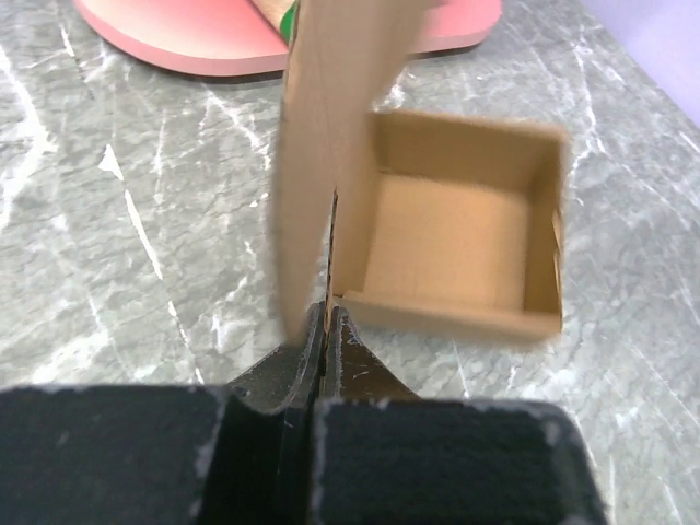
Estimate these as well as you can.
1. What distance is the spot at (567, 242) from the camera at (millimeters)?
344 mm
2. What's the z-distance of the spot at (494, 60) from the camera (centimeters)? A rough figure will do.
44 cm
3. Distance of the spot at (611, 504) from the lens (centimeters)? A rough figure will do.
25 cm
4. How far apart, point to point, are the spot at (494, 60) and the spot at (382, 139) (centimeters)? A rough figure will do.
26 cm
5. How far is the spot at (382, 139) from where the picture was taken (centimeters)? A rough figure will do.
25 cm
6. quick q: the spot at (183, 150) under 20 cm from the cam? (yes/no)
No
